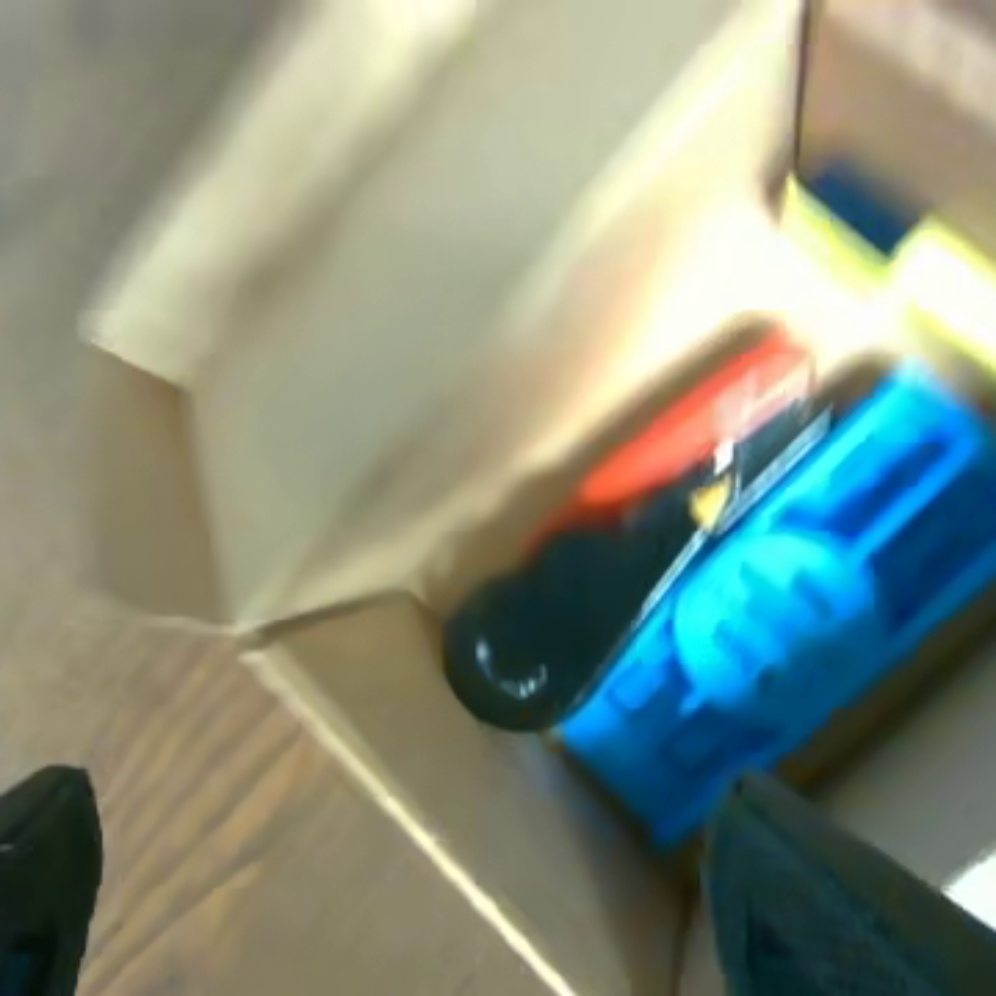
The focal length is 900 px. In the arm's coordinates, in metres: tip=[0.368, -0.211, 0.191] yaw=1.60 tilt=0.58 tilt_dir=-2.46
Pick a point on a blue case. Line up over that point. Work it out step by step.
Blue case: at (906, 510)
Spot straight below the gripper: (607, 619)
Error right in the picture ≈ 0.075 m
Error up in the picture ≈ 0.031 m
Picture right, in the arm's axes = (cos(yaw), sin(yaw)) = (cos(1.60), sin(1.60)) = (-0.029, 1.000)
Picture up, in the arm's axes = (-sin(yaw), cos(yaw)) = (-1.000, -0.029)
Move = error right × picture right + error up × picture up = 0.075 × (-0.029, 1.000) + 0.031 × (-1.000, -0.029) = (-0.033, 0.074) m
Goal = tip + move = (0.368, -0.211) + (-0.033, 0.074) = (0.335, -0.137) m
Distance to move = √((-0.033)² + 0.074²) = 0.081 m
Already lined up (within 0.02 m)? 0.081 ≥ 0.02, so no
